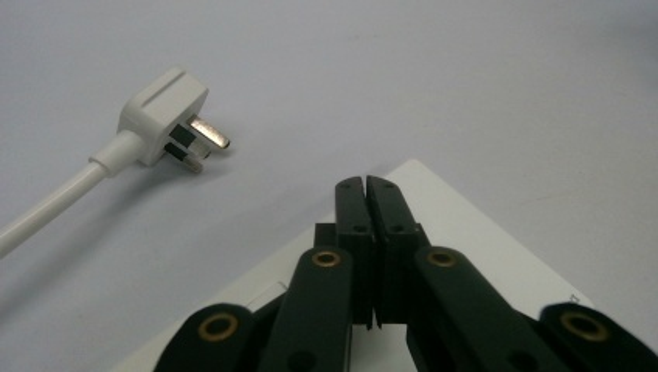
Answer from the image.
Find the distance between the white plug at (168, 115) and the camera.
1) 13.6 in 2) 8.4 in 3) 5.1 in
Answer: 3
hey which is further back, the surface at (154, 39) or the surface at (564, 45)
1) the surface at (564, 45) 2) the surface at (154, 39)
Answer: 1
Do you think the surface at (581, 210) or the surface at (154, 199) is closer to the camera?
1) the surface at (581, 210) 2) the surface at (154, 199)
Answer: 2
